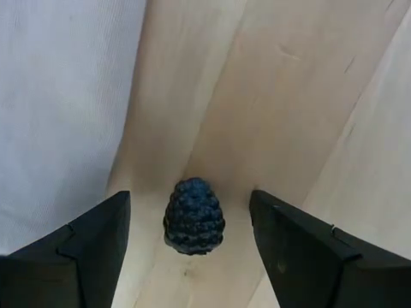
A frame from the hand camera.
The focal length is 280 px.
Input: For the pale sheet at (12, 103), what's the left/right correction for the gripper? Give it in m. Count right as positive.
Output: -0.063
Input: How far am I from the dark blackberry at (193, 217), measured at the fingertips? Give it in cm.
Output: 1.4
